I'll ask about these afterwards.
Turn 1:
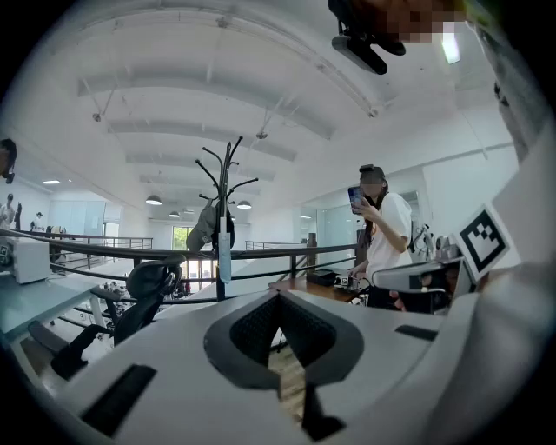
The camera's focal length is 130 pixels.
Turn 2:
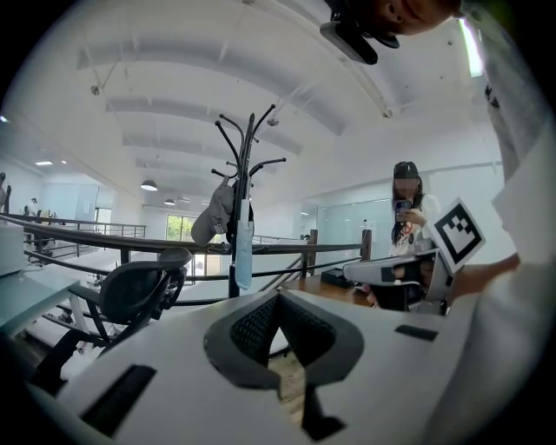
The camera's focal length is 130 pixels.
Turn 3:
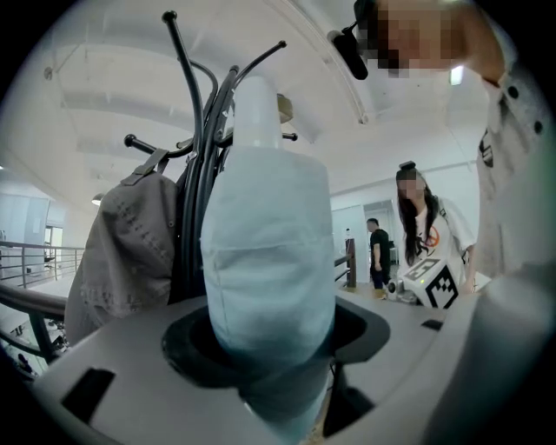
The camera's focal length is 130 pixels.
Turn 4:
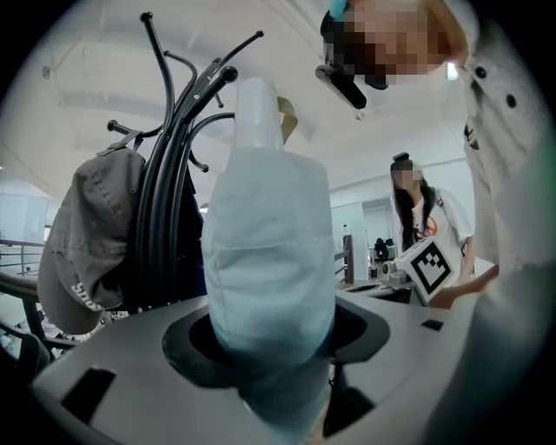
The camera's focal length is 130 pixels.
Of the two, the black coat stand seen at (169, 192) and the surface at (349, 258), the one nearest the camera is the black coat stand seen at (169, 192).
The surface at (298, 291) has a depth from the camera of 0.06 meters.
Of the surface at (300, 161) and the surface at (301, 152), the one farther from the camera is the surface at (301, 152).
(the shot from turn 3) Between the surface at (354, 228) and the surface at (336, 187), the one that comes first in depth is the surface at (336, 187).
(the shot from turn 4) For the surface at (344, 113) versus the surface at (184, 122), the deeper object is the surface at (344, 113).
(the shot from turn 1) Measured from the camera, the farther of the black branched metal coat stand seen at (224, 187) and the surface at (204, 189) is the surface at (204, 189).
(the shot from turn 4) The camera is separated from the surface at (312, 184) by 0.08 meters.
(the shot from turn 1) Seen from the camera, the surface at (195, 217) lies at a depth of 5.65 meters.
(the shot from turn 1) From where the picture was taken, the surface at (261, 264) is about 2.67 meters away.
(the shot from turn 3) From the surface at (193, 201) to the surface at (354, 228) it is 4.13 meters.
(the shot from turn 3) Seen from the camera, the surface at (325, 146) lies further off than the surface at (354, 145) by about 0.37 meters.
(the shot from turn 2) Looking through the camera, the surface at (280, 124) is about 2.74 meters away.
